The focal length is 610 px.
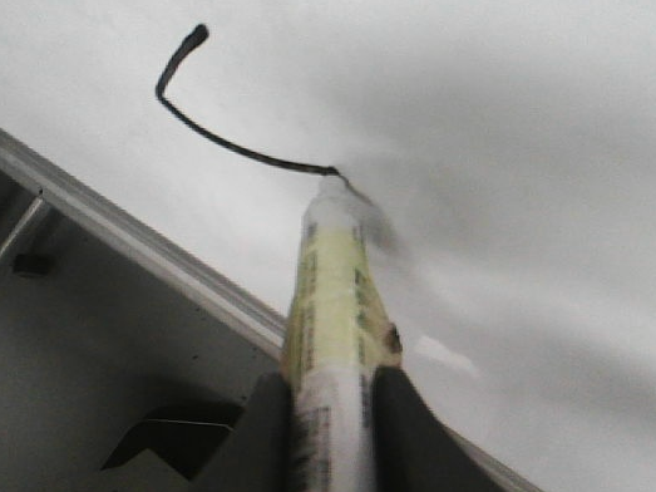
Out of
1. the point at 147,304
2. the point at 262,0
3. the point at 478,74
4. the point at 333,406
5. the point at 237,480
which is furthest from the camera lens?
the point at 147,304

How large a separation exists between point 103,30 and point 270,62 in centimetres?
6.6

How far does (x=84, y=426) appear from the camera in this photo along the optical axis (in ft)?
3.752

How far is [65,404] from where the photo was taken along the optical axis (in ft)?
3.808

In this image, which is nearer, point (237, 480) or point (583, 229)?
point (237, 480)

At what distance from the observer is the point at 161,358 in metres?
1.143

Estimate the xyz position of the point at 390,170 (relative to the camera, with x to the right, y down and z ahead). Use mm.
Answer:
(17, -20, 165)

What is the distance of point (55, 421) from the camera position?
1156 millimetres

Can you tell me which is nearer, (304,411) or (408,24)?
(304,411)

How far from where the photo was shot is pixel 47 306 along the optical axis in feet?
3.982

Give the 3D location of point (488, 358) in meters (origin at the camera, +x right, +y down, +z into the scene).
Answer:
(0.047, 0.033, 0.178)

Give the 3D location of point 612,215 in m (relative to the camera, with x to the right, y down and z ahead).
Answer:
(0.063, -0.007, 0.136)

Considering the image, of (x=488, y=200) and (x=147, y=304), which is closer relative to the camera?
(x=488, y=200)

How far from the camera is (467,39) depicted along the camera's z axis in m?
0.135

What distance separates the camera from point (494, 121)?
141 millimetres

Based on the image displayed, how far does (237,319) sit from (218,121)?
79mm

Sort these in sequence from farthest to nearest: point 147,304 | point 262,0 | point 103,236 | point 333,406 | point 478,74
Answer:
point 147,304 → point 103,236 → point 262,0 → point 478,74 → point 333,406

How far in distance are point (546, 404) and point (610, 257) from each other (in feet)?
0.176

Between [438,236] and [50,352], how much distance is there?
3.892 ft

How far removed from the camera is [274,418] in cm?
9.4

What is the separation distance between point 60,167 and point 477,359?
0.183 metres

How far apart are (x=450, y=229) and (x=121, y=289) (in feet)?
3.672

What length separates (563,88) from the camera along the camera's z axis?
12.8 centimetres
